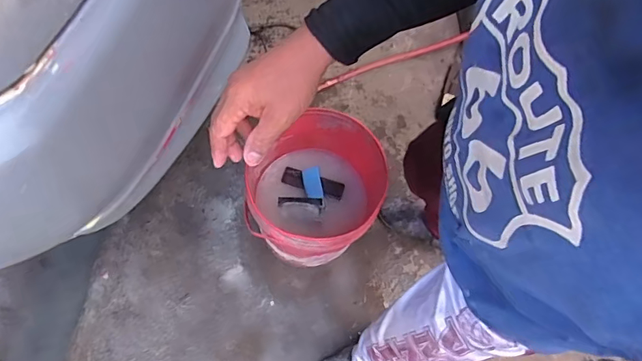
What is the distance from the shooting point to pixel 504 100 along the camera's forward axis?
0.274 meters

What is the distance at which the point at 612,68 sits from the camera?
0.186m

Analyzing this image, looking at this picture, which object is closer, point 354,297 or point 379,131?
point 354,297

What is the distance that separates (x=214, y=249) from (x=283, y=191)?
29.5 centimetres

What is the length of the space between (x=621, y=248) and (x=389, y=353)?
0.593 metres

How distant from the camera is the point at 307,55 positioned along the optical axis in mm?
410

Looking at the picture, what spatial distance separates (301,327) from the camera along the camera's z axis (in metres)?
1.221

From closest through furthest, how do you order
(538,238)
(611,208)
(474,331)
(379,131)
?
(611,208)
(538,238)
(474,331)
(379,131)

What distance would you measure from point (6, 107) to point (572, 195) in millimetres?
343

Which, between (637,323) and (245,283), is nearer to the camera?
(637,323)

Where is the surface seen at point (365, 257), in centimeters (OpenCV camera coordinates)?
(12.4, 21.5, 129.3)

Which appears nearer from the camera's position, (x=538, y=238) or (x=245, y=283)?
(x=538, y=238)

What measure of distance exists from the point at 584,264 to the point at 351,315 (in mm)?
1074

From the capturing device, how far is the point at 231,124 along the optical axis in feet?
1.397

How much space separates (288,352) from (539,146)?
108.3cm

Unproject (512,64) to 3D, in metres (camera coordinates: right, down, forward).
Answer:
(0.107, -0.065, 0.259)

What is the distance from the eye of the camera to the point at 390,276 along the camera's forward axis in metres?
1.284

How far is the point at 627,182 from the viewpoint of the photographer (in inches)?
7.12

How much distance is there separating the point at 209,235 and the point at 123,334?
0.331 meters

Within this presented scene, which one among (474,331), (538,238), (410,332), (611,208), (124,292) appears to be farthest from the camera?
(124,292)

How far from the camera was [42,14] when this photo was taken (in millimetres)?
300

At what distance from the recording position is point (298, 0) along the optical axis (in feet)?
5.432

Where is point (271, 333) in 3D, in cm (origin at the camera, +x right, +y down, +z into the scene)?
(-13.1, 40.4, 120.7)
